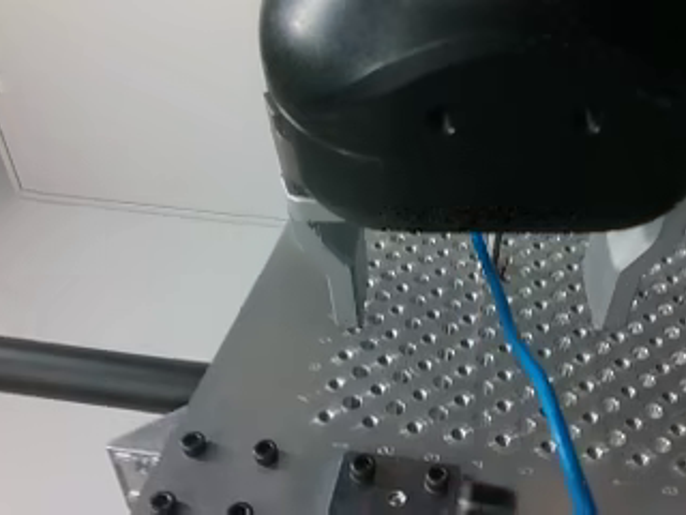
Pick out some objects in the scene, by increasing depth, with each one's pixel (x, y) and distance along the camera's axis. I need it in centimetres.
- black bolt: [363, 468], 26.5 cm
- black bolt: [438, 477], 26.7 cm
- black bolt: [194, 445], 27.2 cm
- black bolt: [264, 451], 27.5 cm

